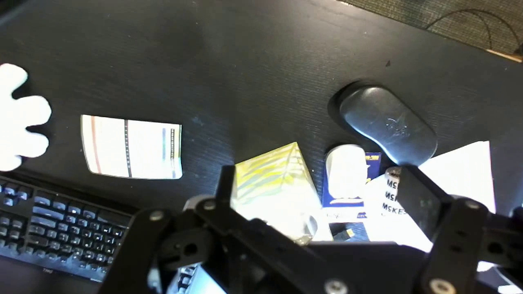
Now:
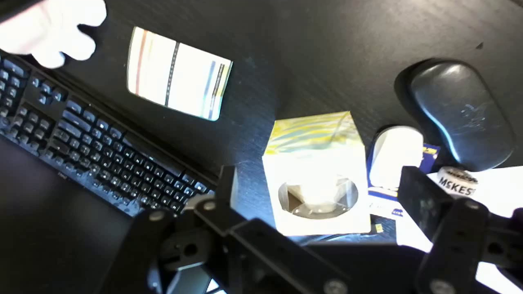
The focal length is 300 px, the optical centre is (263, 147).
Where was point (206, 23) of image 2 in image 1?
[147, 98]
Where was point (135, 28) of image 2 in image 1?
[82, 116]
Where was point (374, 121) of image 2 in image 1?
[320, 145]
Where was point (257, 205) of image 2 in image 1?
hidden
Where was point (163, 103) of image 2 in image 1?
[127, 175]
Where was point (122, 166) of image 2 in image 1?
[103, 242]
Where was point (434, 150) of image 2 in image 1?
[377, 156]
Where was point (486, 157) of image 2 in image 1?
[418, 155]
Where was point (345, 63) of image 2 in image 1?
[281, 103]
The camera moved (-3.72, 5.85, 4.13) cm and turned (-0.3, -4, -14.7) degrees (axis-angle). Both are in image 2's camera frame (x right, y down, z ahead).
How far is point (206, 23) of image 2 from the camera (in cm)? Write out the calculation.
Same point in image 1: (147, 98)
Lens distortion: small
Corrected for the turn = (147, 98) rotated by (0.3, 4, 14.7) degrees = (186, 73)
Parallax in y = 73 - 23 = 50 px
Pixels from centre = 73 - 147 = -74 px
Depth = (focal length * move down - pixels from centre * move ahead) / parallax = (300 * 5.85 - (-74) * 4.13) / 50 = (1755 - (-305.62)) / 50 = 2060.62 / 50 = 41.2 cm
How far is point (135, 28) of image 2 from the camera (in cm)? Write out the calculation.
Same point in image 1: (82, 116)
Lens distortion: small
Corrected for the turn = (82, 116) rotated by (0.3, 4, 14.7) degrees = (122, 75)
Parallax in y = 75 - 28 = 47 px
Pixels from centre = 75 - 147 = -72 px
Depth = (focal length * move down - pixels from centre * move ahead) / parallax = (300 * 5.85 - (-72) * 4.13) / 47 = (1755 - (-297.36)) / 47 = 2052.36 / 47 = 43.7 cm
